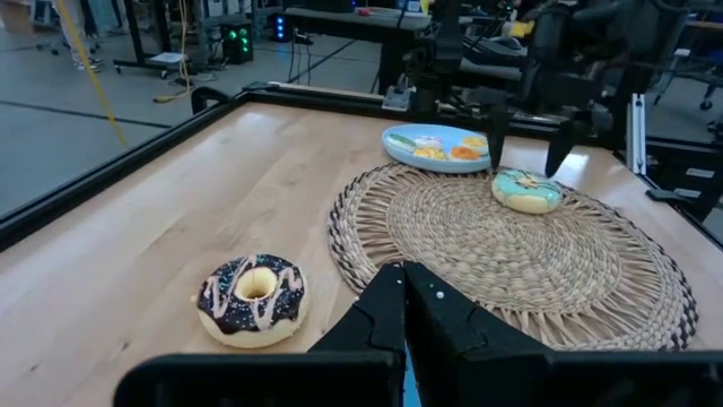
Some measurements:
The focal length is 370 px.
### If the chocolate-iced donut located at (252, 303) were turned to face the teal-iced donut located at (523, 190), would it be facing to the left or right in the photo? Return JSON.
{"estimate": "right"}

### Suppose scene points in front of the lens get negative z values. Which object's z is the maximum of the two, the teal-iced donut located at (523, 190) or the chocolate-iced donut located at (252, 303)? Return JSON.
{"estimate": "the chocolate-iced donut"}

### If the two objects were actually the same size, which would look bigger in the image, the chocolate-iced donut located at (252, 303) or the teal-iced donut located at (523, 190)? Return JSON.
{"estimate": "the chocolate-iced donut"}

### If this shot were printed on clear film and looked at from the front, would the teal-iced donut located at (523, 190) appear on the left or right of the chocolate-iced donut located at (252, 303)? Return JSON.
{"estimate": "right"}

